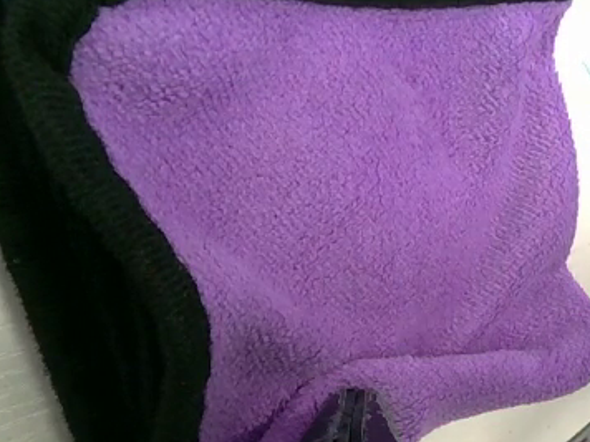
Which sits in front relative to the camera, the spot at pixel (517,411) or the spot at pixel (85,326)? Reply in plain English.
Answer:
Measured from the camera, the closer of the spot at pixel (517,411) and the spot at pixel (85,326) is the spot at pixel (85,326).
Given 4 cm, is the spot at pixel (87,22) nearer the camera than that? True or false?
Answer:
False.
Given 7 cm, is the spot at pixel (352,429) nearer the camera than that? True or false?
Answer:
False.
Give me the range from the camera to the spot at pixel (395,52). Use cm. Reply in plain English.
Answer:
The depth of the spot at pixel (395,52) is 14.8 cm.
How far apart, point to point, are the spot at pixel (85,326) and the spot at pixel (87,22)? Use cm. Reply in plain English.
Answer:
From the spot at pixel (85,326) to the spot at pixel (87,22) it is 4.7 cm.
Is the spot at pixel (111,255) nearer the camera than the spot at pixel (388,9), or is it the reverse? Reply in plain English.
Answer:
Of the two, the spot at pixel (111,255) and the spot at pixel (388,9), the one nearest the camera is the spot at pixel (111,255).
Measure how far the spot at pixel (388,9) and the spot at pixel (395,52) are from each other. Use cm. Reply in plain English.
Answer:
In the real scene, the spot at pixel (388,9) and the spot at pixel (395,52) are separated by 0.9 cm, point to point.
